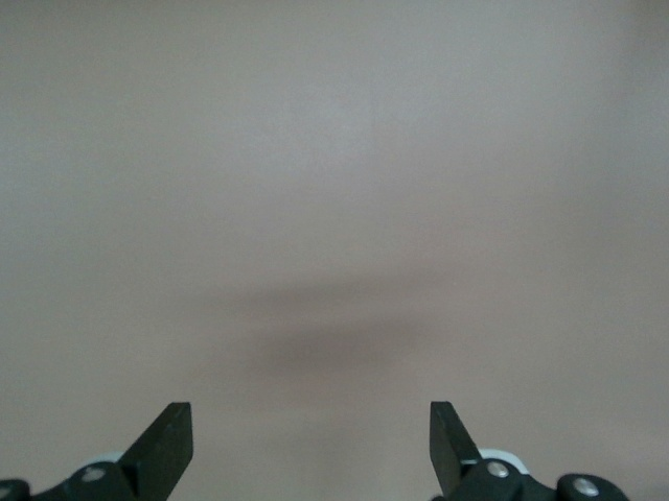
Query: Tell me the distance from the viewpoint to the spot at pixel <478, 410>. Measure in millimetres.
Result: around 613 mm
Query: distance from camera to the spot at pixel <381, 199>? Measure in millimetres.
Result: around 562 mm
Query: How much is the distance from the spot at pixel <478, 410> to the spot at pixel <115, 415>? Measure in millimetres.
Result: around 549 mm
